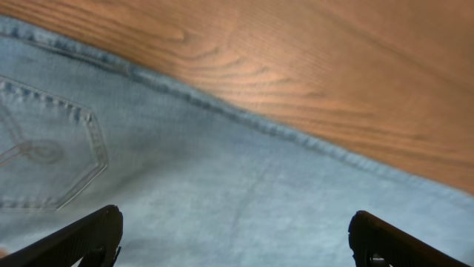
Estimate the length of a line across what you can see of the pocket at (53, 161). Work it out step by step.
Actual size ≈ 12.2 cm
Edges: (53, 96), (53, 208)
Size in pixels = 208 - 96 = 112 px
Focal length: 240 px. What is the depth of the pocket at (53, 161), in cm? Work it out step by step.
Depth = focal length * actual size / size in pixels = 240 * 12.2 / 112 = 26.1 cm
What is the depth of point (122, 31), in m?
0.244
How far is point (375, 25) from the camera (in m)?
0.305
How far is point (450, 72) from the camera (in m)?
0.345
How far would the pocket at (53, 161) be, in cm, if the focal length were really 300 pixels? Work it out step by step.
Depth = focal length * actual size / size in pixels = 300 * 12.2 / 112 = 32.7 cm
